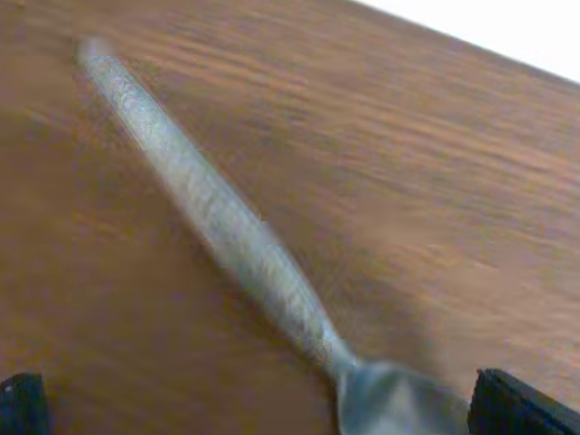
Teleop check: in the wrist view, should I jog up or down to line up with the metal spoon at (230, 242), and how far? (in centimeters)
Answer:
Up: 1.8cm
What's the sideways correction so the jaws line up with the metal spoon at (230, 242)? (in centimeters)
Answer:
Left: 0.7cm
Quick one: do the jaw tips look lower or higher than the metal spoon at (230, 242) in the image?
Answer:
Lower
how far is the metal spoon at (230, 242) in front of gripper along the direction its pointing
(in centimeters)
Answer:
3.3cm
